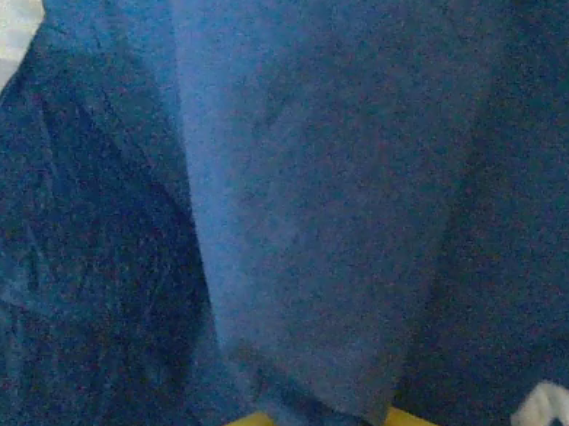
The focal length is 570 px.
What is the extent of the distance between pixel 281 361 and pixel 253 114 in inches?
1.31

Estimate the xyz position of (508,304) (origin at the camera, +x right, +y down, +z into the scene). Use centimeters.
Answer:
(4.9, 2.0, 12.0)

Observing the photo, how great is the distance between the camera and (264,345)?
76 mm

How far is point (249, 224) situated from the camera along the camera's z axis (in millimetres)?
77

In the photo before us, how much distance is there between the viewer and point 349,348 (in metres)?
0.078

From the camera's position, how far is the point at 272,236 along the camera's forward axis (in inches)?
3.03

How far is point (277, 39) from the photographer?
0.077 meters

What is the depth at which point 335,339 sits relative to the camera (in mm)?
77

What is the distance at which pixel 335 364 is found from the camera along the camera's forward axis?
77 millimetres

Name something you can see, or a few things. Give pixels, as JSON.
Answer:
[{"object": "blue napkin", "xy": [332, 157]}]

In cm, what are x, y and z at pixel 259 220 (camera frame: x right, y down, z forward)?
(-0.3, 0.1, 7.7)

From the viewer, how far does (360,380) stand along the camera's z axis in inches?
3.01
